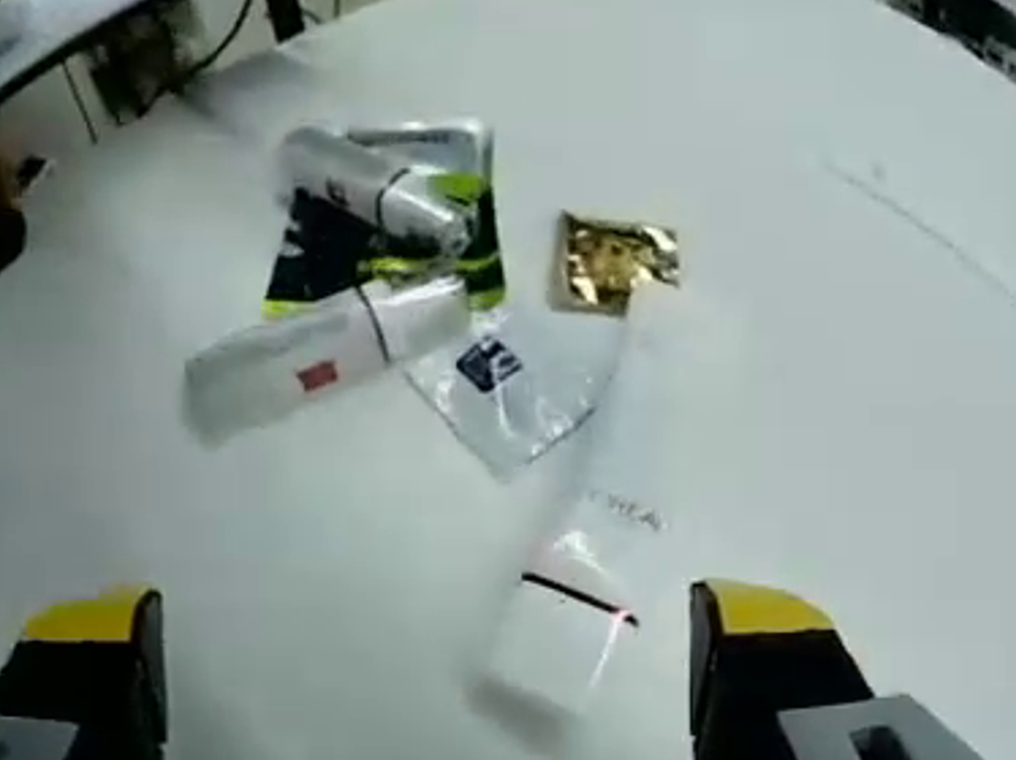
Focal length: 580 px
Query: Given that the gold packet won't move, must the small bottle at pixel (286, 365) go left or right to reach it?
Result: right
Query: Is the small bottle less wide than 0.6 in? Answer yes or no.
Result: no
